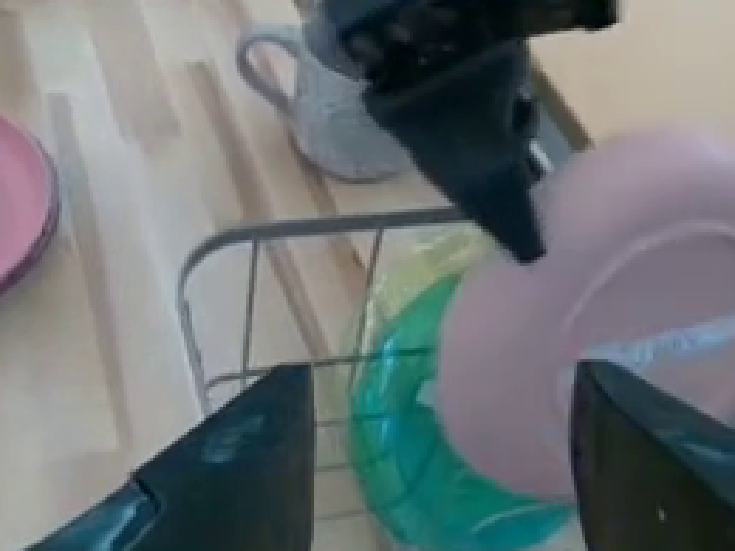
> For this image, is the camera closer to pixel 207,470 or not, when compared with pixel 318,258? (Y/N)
Y.
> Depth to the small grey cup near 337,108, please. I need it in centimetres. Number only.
61.3
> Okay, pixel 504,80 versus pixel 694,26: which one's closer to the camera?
pixel 504,80
